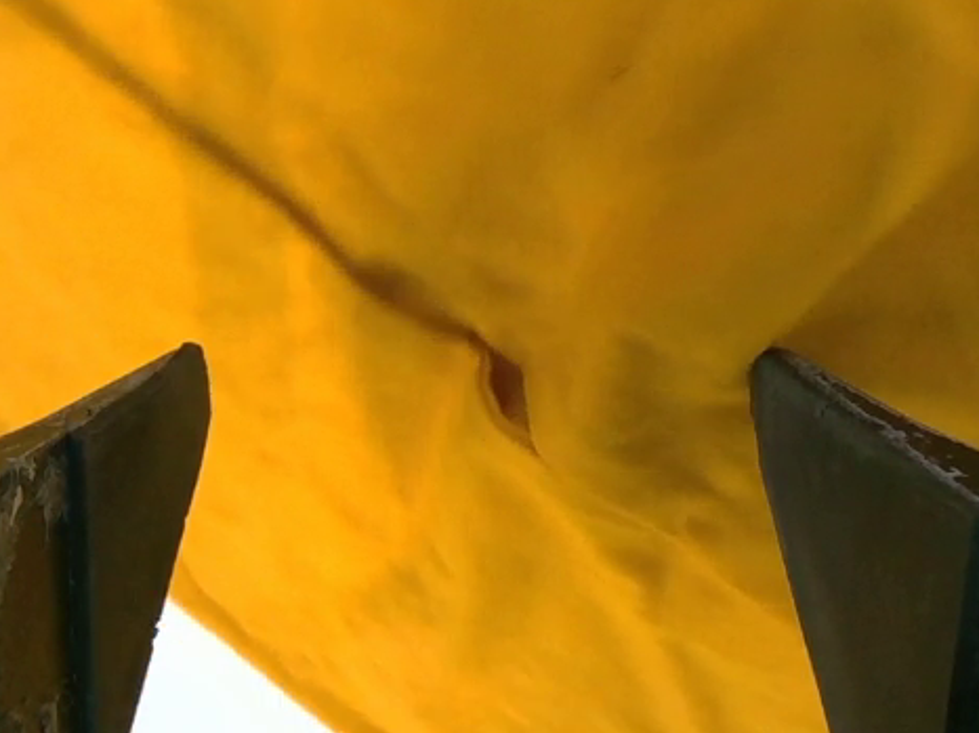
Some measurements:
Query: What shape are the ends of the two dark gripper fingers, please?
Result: Tapered and pointed
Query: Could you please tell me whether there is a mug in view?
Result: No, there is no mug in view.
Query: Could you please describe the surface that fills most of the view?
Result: Wrinkled yellow-orange fabric
Query: How far does the creased orange cloth seen at column 452, row 49 sit to either side of the jaws? Tell me briefly.
Result: Maybe 4 millimetres to the left.
